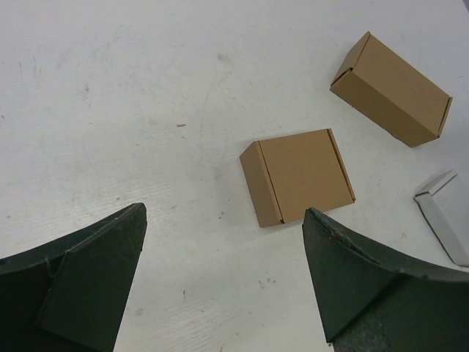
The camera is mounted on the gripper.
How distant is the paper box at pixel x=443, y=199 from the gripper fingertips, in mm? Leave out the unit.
450
